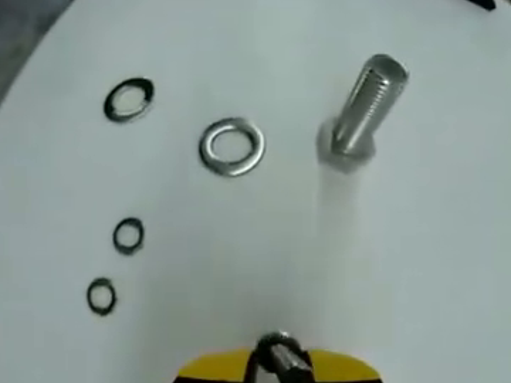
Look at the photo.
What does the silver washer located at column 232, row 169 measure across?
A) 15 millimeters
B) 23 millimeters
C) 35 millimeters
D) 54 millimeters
C
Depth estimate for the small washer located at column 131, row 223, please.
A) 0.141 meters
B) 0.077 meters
A
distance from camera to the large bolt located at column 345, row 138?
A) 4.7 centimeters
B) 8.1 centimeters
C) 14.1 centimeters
C
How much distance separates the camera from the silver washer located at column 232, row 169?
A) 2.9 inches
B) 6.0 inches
B
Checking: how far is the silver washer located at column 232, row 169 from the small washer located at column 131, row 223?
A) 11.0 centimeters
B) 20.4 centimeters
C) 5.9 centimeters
C
